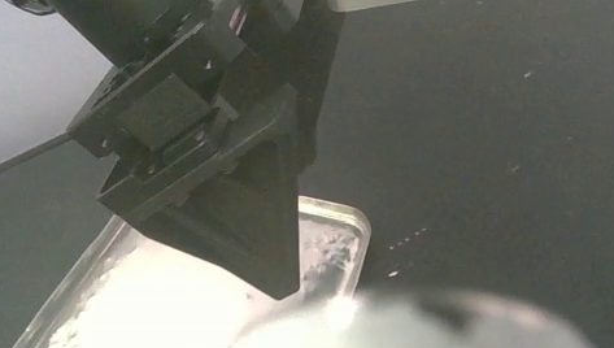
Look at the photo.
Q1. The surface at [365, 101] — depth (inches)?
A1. Roughly 18.7 in.

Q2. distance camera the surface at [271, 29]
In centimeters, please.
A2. The depth is 18.1 cm.

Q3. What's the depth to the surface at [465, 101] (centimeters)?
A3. Estimated at 45.8 cm.

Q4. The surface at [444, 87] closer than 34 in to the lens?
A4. Yes

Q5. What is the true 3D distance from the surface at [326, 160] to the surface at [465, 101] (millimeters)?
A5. Estimated: 127 mm.

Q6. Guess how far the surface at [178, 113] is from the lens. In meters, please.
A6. Looks like 0.163 m.

